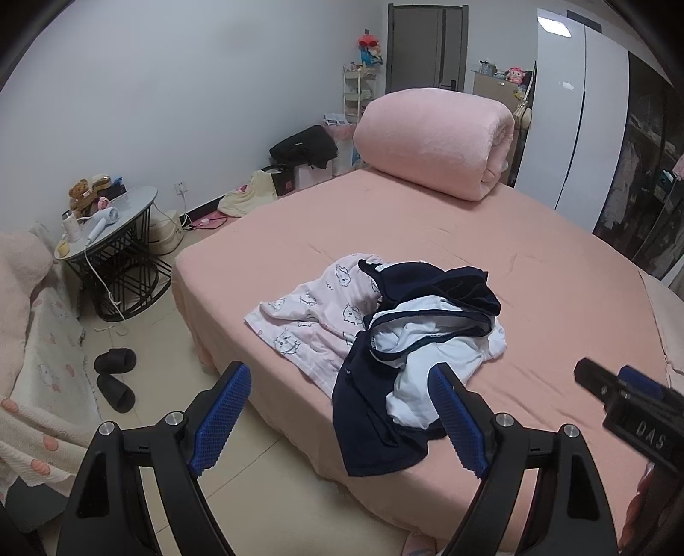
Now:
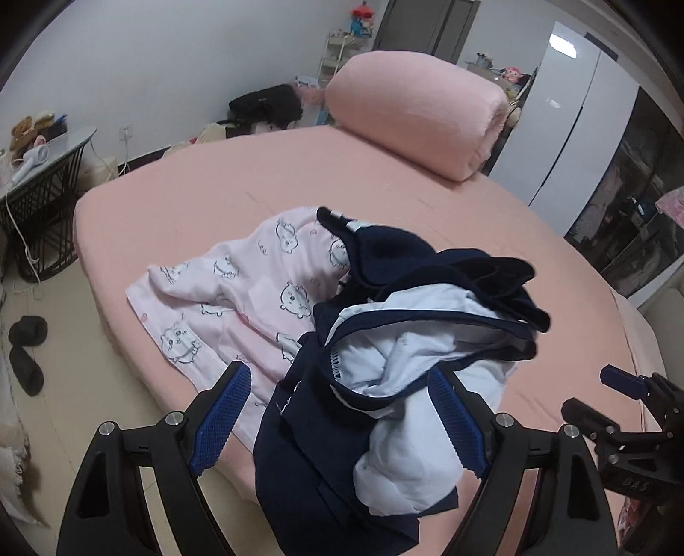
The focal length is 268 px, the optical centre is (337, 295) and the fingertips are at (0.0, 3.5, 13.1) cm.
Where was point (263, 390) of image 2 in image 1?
[337, 362]
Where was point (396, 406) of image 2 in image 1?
[403, 360]
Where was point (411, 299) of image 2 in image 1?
[409, 305]
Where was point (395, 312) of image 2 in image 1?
[400, 313]
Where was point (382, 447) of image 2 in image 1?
[398, 382]
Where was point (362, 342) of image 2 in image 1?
[386, 330]
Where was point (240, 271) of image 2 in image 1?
[316, 300]
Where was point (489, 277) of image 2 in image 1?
[456, 288]
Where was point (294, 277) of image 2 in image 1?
[351, 301]
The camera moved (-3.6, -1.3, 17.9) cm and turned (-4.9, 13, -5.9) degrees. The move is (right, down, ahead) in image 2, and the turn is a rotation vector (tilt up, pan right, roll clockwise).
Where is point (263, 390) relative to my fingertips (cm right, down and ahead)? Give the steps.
In image 1: (337, 362)
Lens distortion: small
With the camera's turn undone = (337, 362) rotated by (4.9, -13, 5.9) degrees = (270, 336)
Parallax in y = 336 - 390 = -54 px
Pixels from centre = 336 - 295 = 41 px
Depth = (focal length × move down - pixels from centre × move ahead) / parallax = (268 × (-1.3) - 41 × 17.9) / (-54) = (-348.4 - 733.9) / (-54) = -1082.3 / (-54) = 20.0 cm
Right of the camera ≈ -5.9 cm
Down from the camera ≈ 7.6 cm
Offset = (right, down, depth) - fingertips = (-5.9, 7.6, 20.0) - (0.0, 3.5, 13.1) = (-5.9, 4.1, 6.9) cm
If I closed now, would that point be between the fingertips? no
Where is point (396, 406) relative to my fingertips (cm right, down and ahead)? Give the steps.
In image 1: (403, 360)
Lens distortion: small
With the camera's turn undone = (403, 360) rotated by (4.9, -13, 5.9) degrees = (335, 338)
Parallax in y = 338 - 406 = -68 px
Pixels from centre = 338 - 295 = 43 px
Depth = (focal length × move down - pixels from centre × move ahead) / parallax = (268 × (-1.3) - 43 × 17.9) / (-68) = (-348.4 - 769.7) / (-68) = -1118.1 / (-68) = 16.4 cm
Right of the camera ≈ 3.9 cm
Down from the camera ≈ 7.4 cm
Offset = (right, down, depth) - fingertips = (3.9, 7.4, 16.4) - (0.0, 3.5, 13.1) = (3.9, 3.9, 3.3) cm
If I closed now, would that point be between the fingertips? no
